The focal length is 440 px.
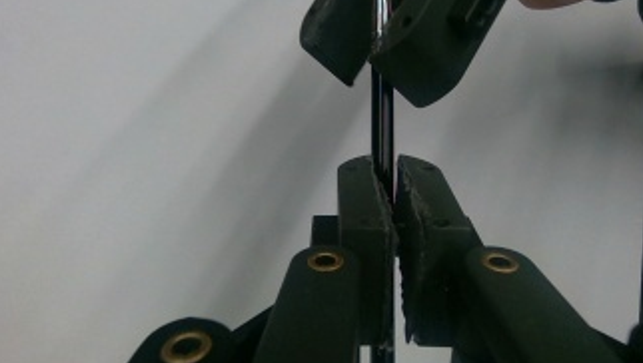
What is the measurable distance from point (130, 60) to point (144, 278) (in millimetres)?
142

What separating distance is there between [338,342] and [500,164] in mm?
208

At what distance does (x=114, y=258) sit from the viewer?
213 millimetres

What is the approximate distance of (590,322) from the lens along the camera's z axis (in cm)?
19.5

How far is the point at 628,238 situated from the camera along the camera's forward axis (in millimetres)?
213

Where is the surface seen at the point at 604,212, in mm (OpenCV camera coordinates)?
(151, 17, 221)

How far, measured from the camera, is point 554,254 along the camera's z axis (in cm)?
21.1

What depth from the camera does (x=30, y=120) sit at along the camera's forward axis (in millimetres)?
253

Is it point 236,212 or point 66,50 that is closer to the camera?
point 236,212

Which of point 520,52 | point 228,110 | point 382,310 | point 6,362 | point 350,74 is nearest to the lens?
point 382,310

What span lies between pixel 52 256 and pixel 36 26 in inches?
6.57

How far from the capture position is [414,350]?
19.1 centimetres

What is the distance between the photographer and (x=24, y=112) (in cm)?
25.5

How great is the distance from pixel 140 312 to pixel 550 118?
24.4 cm

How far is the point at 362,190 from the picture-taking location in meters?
0.09

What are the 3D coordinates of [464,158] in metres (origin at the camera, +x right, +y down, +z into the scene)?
(0.080, -0.013, 0.238)

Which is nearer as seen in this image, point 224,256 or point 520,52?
point 224,256

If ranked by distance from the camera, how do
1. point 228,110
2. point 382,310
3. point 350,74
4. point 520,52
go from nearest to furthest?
point 382,310, point 350,74, point 228,110, point 520,52

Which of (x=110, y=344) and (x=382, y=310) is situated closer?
(x=382, y=310)

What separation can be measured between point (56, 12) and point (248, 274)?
22.9cm

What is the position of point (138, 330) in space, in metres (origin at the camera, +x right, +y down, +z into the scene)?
(-0.080, 0.065, 0.197)

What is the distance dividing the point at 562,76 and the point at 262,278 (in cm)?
22.3

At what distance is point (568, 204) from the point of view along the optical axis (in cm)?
22.4
